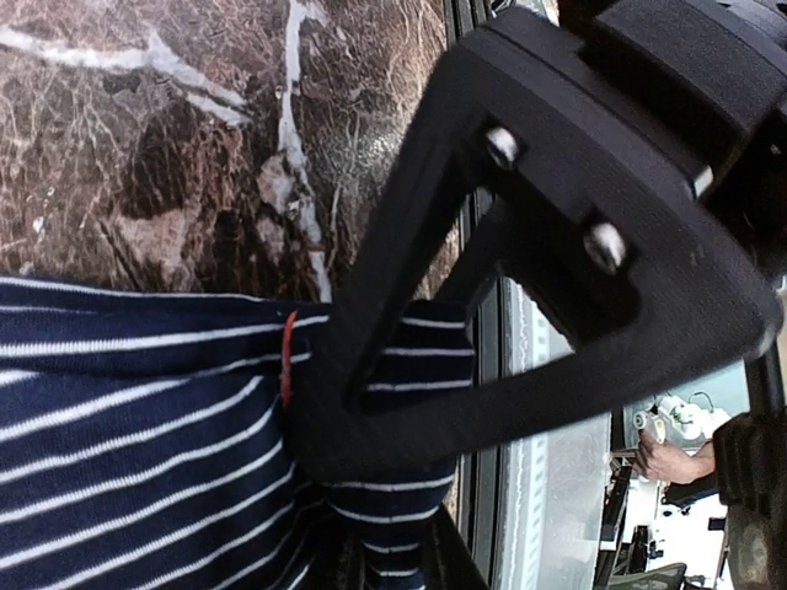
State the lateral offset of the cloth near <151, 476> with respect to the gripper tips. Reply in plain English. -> To be in line with the cloth near <151, 476>, the fingertips should slide 4.3 cm to the left.
